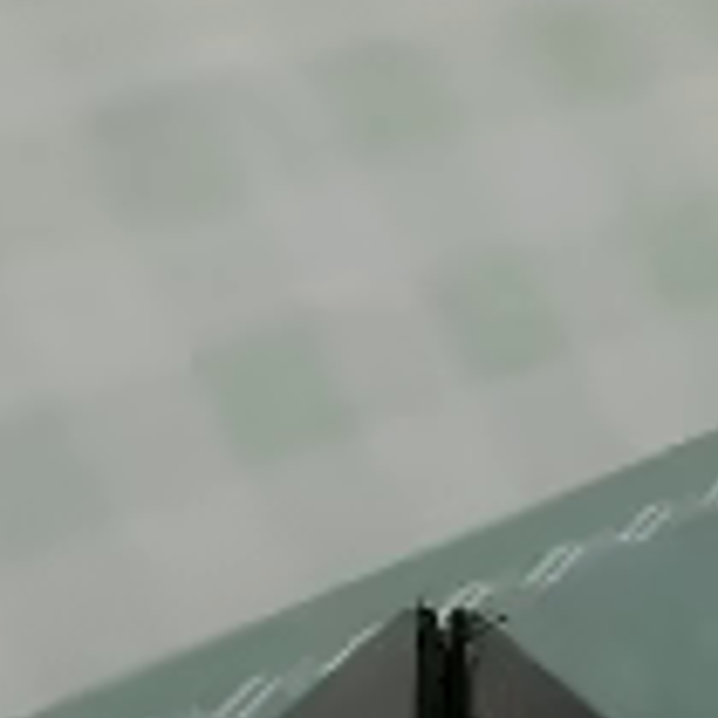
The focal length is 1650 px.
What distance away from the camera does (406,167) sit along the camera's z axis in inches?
19.84

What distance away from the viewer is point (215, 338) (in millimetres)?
461

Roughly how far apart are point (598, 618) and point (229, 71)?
0.638 ft

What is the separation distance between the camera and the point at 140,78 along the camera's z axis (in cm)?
48.1

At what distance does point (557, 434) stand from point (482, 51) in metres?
0.130

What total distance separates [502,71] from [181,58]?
0.107m

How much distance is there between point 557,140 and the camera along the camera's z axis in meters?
0.529

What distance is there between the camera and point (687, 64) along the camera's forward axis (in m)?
0.561

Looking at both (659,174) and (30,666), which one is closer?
(30,666)

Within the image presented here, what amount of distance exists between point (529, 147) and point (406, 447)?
0.378ft

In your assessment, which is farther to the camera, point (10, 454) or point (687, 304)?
point (687, 304)

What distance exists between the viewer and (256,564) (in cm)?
44.2

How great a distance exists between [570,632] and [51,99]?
0.691 feet

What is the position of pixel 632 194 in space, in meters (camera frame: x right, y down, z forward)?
(0.089, -0.053, 0.532)

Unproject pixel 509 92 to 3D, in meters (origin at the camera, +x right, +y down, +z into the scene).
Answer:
(0.048, -0.086, 0.529)

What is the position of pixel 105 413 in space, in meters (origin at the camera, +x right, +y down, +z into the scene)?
(-0.067, 0.015, 0.442)

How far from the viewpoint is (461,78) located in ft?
1.720

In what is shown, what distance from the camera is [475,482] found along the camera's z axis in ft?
1.552

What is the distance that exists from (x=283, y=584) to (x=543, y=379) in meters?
0.107

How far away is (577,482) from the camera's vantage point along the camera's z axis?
1.592 ft
